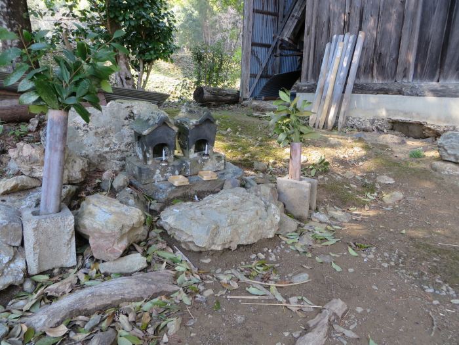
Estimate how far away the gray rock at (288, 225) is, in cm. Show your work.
Endpoints: (284, 213), (284, 234)
Physical size ≈ 20.5 cm
Size in the image = 234 - 213 = 21 px
Focal length ≈ 320 px
Depth = focal length × physical size / size in the image = 320 × 20.5 / 21 = 312.4 cm
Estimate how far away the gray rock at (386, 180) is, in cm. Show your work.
Endpoints: (376, 179), (395, 181)
Physical size ≈ 24.8 cm
Size in the image = √((395 - 376)² + (181 - 179)²) = 19 px
Depth = focal length × physical size / size in the image = 320 × 24.8 / 19 = 417.7 cm
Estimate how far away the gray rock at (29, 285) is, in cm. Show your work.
Endpoints: (29, 278), (29, 293)
Physical size ≈ 10.0 cm
Size in the image = 293 - 278 = 15 px
Depth = focal length × physical size / size in the image = 320 × 10.0 / 15 = 213.3 cm
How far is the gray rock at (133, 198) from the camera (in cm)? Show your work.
Endpoints: (115, 196), (147, 209)
Physical size ≈ 31.1 cm
Size in the image = √((147 - 115)² + (209 - 196)²) = 35 px
Depth = focal length × physical size / size in the image = 320 × 31.1 / 35 = 284.3 cm
